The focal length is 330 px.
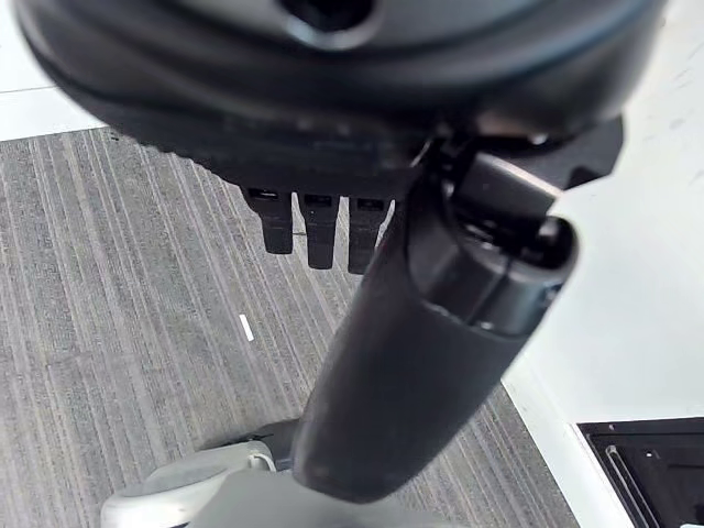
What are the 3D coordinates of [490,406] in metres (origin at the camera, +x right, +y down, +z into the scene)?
(0.249, 0.262, 0.675)

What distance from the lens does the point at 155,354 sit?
56.6cm

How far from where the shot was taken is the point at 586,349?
0.516 meters

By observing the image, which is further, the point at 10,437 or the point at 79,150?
the point at 79,150

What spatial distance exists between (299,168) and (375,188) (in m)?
0.016

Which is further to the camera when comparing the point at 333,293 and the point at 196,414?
the point at 333,293

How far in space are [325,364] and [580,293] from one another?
1.713 feet

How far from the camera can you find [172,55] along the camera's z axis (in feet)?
0.148

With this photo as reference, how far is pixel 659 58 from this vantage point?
324 mm

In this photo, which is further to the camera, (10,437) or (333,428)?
(10,437)

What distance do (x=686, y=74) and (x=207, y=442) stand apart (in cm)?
75.8

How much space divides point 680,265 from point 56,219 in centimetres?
93.2

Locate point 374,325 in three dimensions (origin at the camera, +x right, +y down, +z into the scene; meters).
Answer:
(0.001, 0.009, 0.065)

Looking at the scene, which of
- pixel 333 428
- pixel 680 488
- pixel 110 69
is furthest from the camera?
pixel 680 488

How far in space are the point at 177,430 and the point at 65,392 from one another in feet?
0.582

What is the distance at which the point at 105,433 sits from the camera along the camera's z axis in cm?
50.7

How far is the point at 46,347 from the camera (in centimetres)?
52.2

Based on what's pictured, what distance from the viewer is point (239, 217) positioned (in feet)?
2.280

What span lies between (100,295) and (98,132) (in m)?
0.342

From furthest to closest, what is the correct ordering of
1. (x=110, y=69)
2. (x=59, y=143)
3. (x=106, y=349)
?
(x=59, y=143), (x=106, y=349), (x=110, y=69)

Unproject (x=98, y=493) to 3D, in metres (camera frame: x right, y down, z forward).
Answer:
(-0.390, 0.314, 0.478)

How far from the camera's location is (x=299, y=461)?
0.086 meters

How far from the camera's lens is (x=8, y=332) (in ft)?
1.674
